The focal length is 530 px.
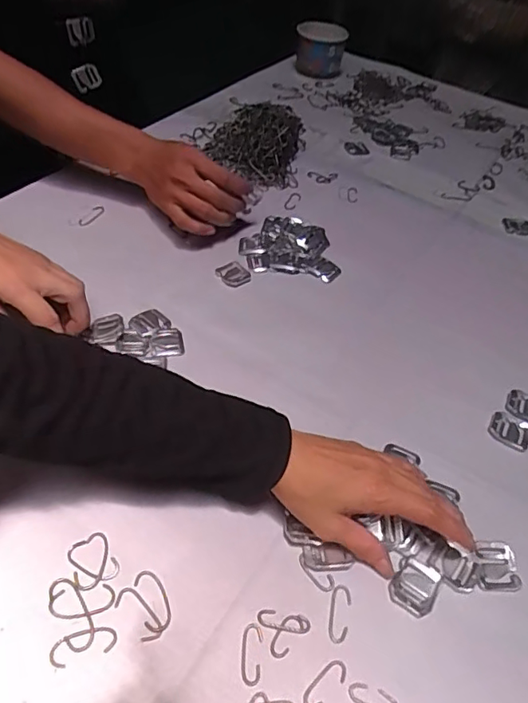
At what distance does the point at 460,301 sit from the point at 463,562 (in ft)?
0.969

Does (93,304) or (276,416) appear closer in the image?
(276,416)

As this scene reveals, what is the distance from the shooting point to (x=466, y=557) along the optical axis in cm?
39.0

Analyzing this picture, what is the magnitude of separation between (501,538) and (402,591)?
0.315 feet

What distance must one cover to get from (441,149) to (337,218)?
0.959 ft

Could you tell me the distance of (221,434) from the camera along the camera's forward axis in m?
0.346

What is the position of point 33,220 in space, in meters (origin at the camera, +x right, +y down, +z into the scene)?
(-0.274, -0.156, 0.626)

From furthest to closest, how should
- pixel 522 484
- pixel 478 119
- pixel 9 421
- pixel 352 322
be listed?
pixel 478 119
pixel 352 322
pixel 522 484
pixel 9 421

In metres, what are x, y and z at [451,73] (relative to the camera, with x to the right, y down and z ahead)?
(0.412, -0.612, 1.159)

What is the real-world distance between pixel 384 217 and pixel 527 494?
0.392 m

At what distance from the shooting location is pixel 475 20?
1044 millimetres

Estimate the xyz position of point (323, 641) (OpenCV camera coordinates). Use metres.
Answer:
(0.039, 0.190, 0.345)

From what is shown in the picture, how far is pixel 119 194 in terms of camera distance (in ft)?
2.174

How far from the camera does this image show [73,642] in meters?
0.330

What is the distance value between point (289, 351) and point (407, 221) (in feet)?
0.935

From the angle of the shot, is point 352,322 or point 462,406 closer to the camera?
point 462,406

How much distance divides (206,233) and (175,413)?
30.1cm

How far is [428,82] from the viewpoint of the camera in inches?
39.90

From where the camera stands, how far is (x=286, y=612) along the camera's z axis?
0.355 meters

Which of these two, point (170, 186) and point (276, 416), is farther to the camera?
point (170, 186)

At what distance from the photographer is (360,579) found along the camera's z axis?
371 mm

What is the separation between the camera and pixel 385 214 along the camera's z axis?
69.3cm

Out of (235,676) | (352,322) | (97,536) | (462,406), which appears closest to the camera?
(235,676)
